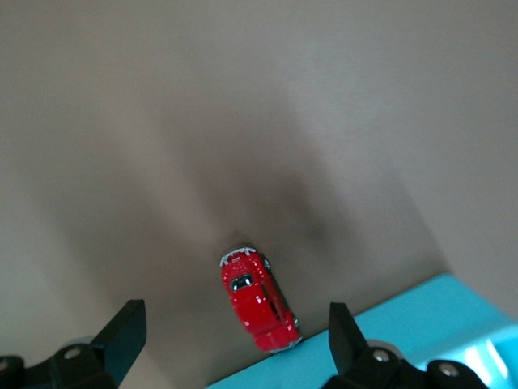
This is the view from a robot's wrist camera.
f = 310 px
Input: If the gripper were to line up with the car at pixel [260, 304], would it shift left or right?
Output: My answer: right.
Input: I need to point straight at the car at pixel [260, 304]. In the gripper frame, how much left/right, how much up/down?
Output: The gripper should go 0.011 meters to the right and 0.051 meters down.
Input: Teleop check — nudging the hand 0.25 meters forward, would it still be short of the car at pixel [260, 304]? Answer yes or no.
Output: No.
